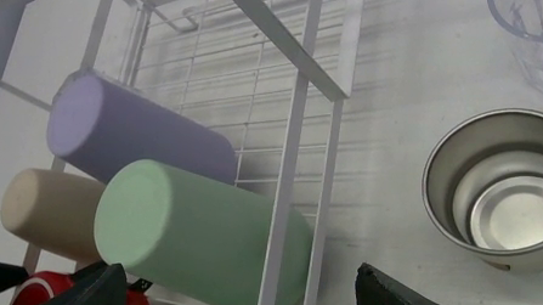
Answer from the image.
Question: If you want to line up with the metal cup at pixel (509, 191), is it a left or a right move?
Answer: right

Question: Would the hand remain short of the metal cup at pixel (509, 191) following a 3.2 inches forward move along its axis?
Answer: yes

